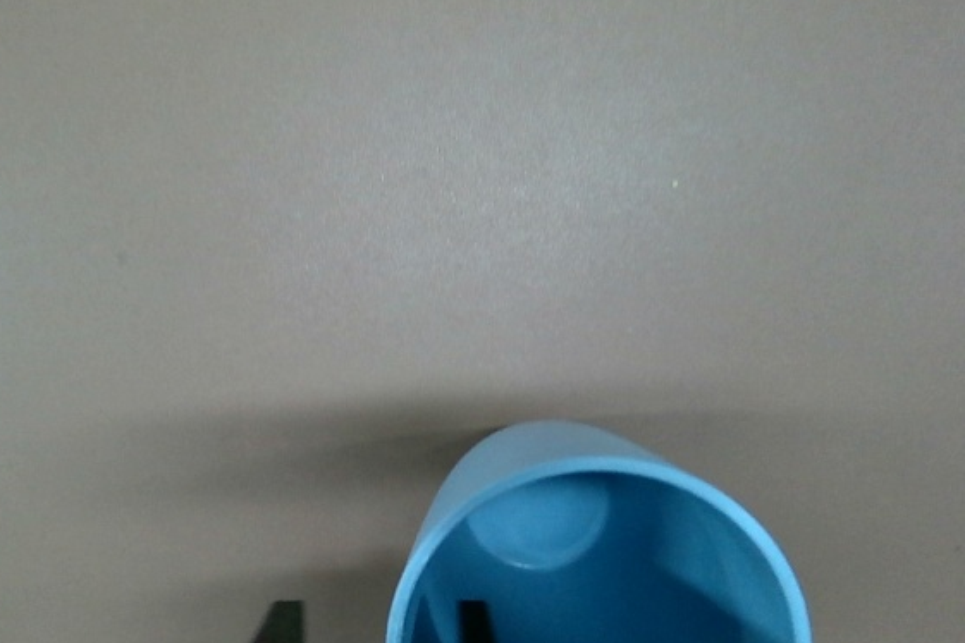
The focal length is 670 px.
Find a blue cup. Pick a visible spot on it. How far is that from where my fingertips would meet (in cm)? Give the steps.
Where the fingertips would meet: pixel (378, 639), depth ≈ 16.4 cm
Blue cup: pixel (626, 578), depth ≈ 19.6 cm
Ahead = object depth − fingertip depth = 19.6 − 16.4 = 3.2 cm
Right of the fingertips ≈ 7.1 cm
Down from the fingertips ≈ -0.6 cm
Straight-line distance = √(ahead² + right² + down²) = √(3.2² + 7.1² + (-0.6)²) = 7.8 cm
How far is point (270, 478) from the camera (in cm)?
22.1
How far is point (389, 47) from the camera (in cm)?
20.0
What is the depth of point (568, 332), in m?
0.21
